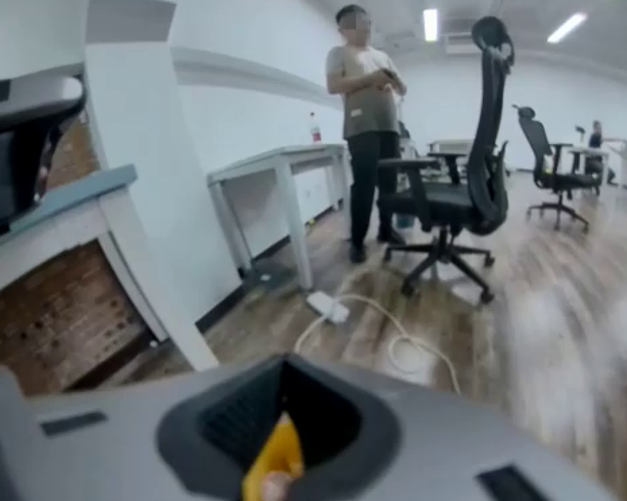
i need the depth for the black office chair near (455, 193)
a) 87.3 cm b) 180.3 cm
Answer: a
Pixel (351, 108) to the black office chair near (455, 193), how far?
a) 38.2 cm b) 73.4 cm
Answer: b
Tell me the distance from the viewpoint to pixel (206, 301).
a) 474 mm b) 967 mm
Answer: b
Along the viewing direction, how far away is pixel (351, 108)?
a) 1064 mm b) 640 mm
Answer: a
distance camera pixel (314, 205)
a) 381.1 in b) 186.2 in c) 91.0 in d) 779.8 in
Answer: c
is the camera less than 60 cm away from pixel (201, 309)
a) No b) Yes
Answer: a
